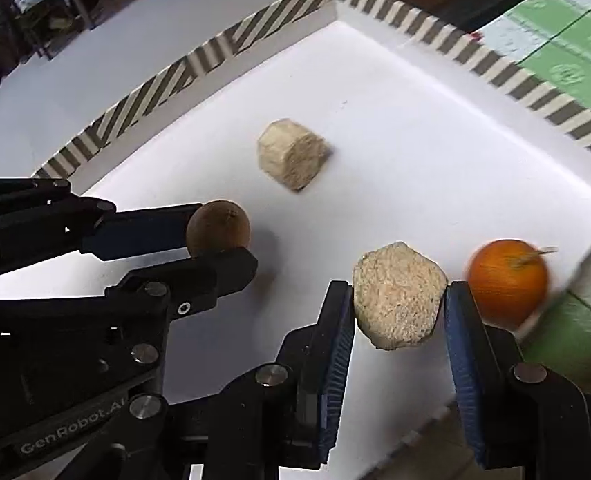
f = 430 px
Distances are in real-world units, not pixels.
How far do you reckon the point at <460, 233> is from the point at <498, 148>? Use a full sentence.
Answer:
The straight-line distance between the point at <460, 233> and the point at <498, 148> is 5.0 cm.
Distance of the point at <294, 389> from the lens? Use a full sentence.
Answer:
Measured from the camera, the point at <294, 389> is 8.3 cm away.
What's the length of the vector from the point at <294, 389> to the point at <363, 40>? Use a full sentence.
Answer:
The segment joining the point at <294, 389> and the point at <363, 40> has a length of 22.5 cm.
